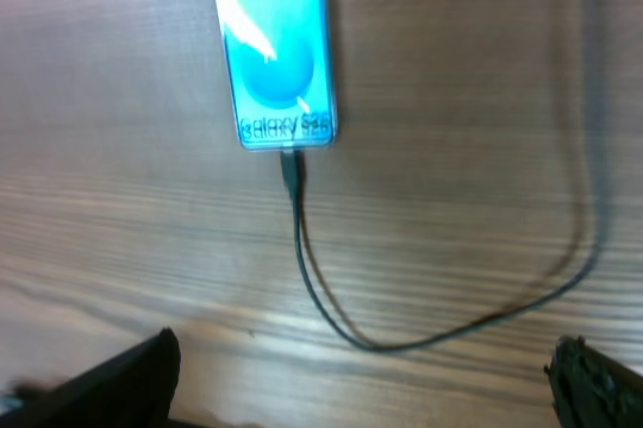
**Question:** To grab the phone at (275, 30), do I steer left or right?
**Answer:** Left.

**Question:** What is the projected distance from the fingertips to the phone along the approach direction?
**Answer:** About 187 millimeters.

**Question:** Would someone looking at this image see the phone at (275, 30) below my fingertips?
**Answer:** No.

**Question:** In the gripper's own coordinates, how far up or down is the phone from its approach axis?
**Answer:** 75 millimeters up.

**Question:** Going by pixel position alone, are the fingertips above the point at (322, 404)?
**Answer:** Yes.

